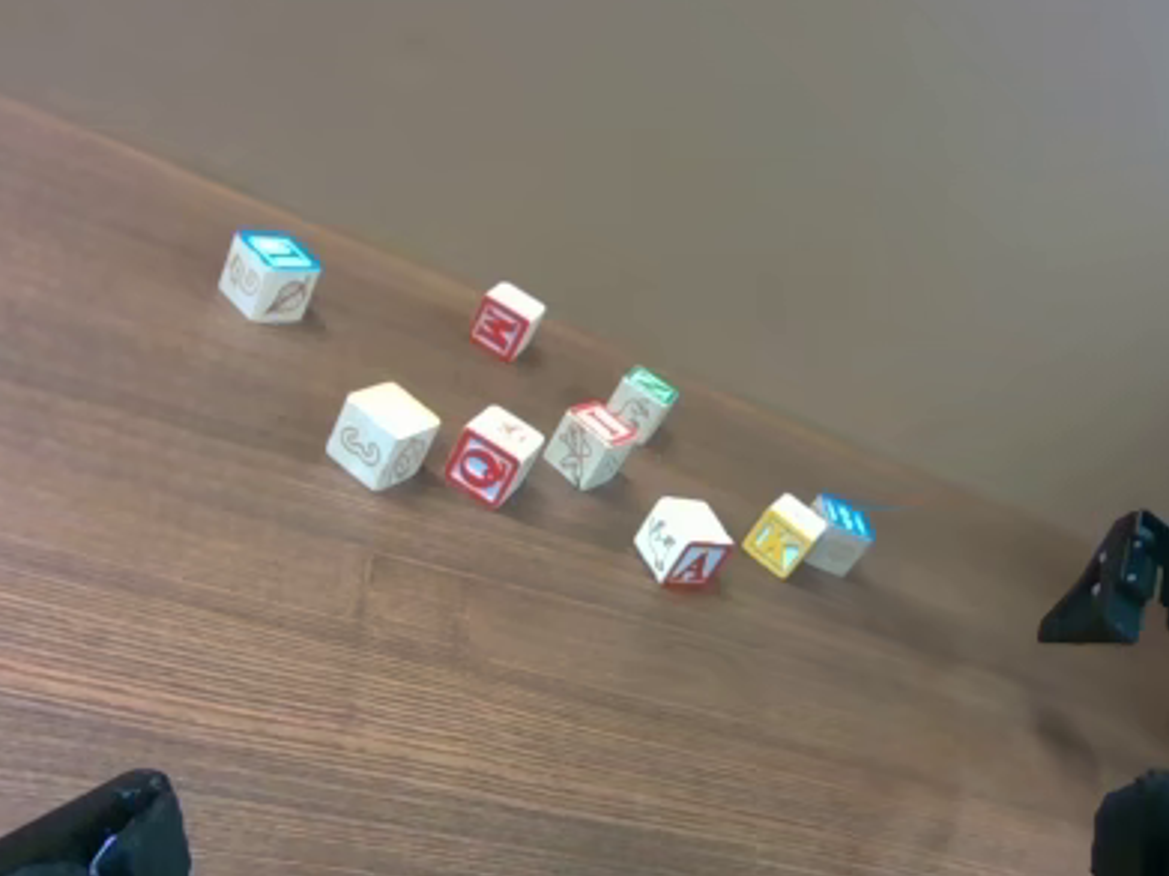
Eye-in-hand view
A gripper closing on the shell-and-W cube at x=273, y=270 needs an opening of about 4.2 cm.
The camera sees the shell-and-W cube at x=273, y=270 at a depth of 44.5 cm.
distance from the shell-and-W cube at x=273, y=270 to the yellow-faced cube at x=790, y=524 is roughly 28.1 cm
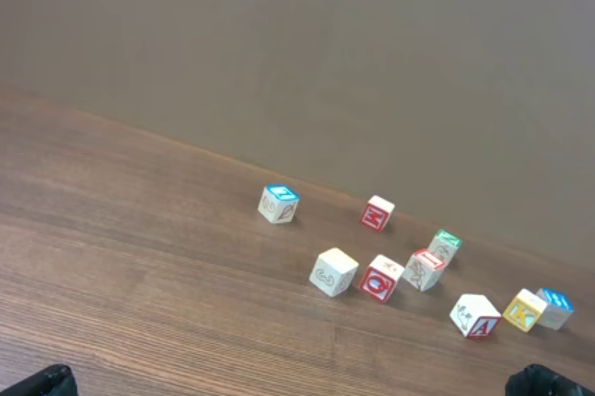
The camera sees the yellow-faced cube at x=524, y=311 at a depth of 47.8 cm.
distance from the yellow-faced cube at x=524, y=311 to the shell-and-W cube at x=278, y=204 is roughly 28.3 cm
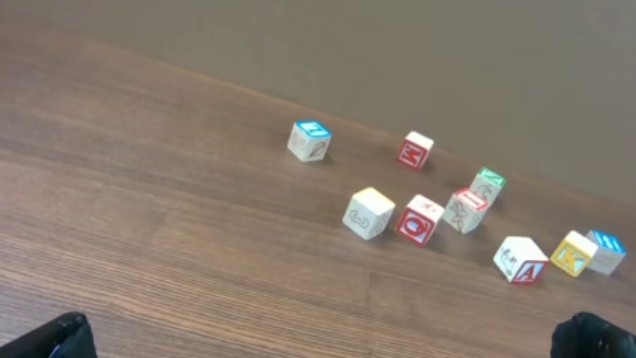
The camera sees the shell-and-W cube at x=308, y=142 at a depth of 49.6 cm.
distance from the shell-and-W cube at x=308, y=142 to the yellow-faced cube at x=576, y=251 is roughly 28.5 cm
